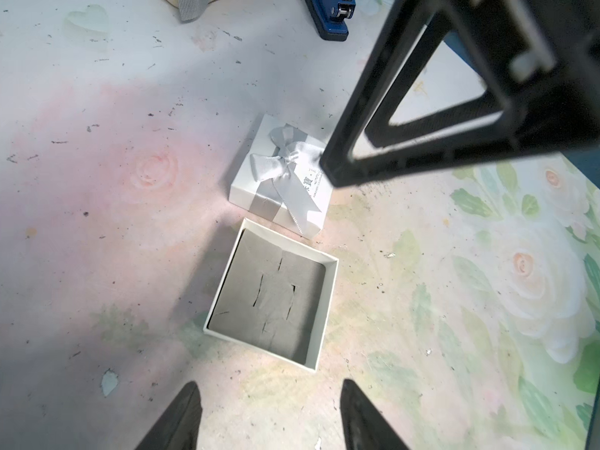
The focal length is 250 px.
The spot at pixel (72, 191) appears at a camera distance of 15.7 cm.
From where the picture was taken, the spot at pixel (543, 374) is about 24.9 cm away.
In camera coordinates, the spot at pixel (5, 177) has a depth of 14.5 cm.
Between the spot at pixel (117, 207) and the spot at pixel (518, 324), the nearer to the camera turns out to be the spot at pixel (117, 207).
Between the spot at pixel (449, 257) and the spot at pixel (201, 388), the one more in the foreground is the spot at pixel (201, 388).
